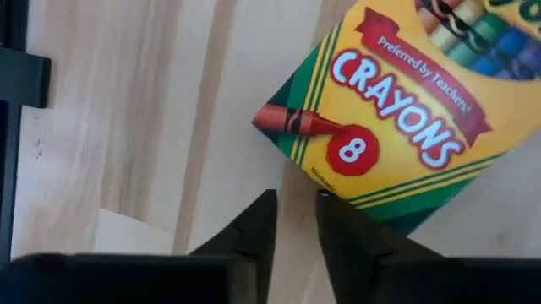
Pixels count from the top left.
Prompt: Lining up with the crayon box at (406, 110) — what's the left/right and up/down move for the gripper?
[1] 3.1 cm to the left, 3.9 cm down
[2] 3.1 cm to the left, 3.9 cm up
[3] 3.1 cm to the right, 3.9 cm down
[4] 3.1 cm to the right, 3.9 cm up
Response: 4

